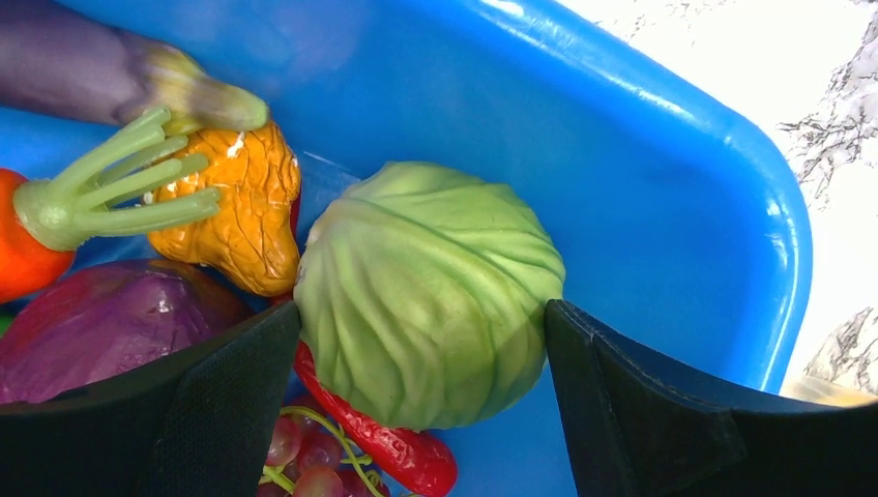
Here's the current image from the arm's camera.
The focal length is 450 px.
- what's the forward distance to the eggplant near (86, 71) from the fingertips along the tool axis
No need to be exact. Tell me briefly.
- Around 6 cm forward.
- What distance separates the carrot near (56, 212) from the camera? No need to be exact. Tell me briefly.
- Estimated at 14 cm.
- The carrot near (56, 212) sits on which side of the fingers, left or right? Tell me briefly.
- Confirmed: left.
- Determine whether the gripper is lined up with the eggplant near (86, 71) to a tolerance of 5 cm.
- no
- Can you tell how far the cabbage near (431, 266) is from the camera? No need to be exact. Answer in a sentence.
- It's roughly 13 cm from the lens.
